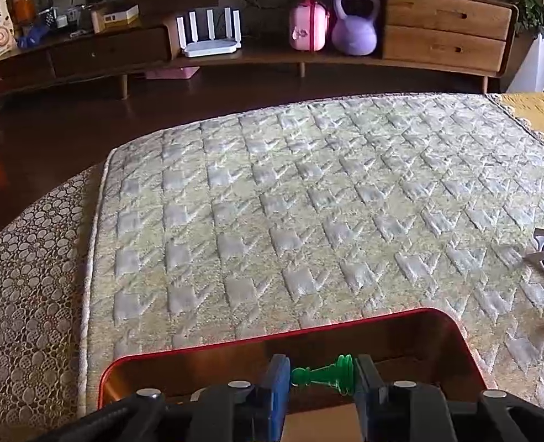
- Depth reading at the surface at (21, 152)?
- 1.51 metres.
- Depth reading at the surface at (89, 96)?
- 1.79 metres.
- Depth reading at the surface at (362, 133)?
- 0.44 metres.
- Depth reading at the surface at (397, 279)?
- 0.29 metres.
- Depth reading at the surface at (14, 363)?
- 0.26 metres.
